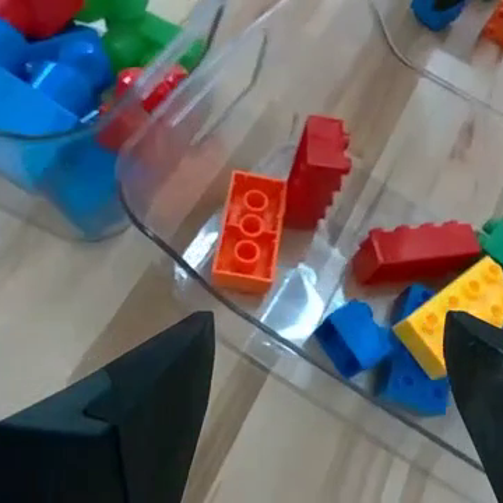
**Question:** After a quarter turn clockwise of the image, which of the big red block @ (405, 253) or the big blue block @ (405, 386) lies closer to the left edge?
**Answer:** the big blue block

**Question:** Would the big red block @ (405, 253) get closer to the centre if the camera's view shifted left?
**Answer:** no

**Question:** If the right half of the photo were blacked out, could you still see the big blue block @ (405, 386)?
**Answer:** no

